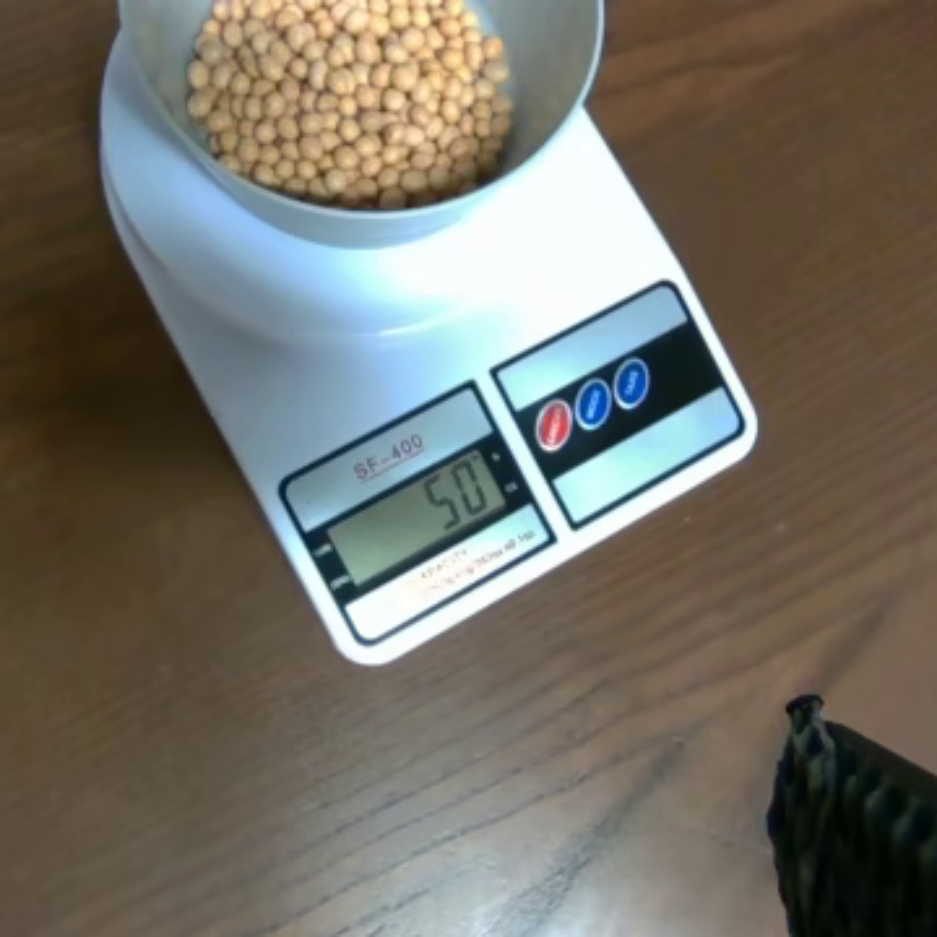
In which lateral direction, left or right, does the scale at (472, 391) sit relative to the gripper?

That's right.

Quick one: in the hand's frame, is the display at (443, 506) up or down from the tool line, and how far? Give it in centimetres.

Move the gripper 4.9 cm down.

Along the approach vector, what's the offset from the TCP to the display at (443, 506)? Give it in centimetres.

15.2 cm ahead.

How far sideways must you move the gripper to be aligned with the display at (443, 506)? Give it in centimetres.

It's 1.8 cm right.

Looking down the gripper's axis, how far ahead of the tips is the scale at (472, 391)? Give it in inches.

About 6.7 in.

